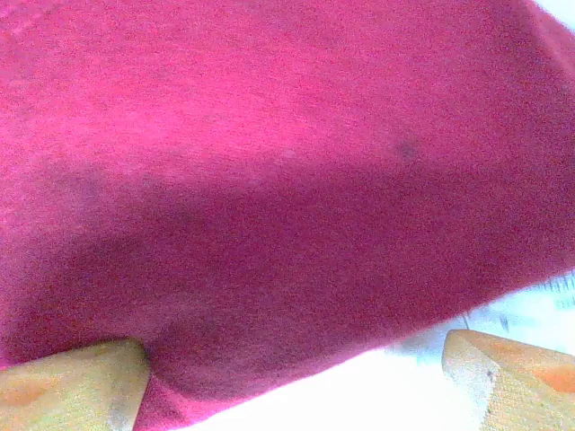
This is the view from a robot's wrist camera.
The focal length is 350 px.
> Would the hand remain short of the red cloth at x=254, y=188 following a 10 millimeters forward move along its axis?
yes
> Up or down in the image to point at the red cloth?
up
> Where is the red cloth left-right relative to the gripper fingers, and how far (mm)?
left: 11 millimeters
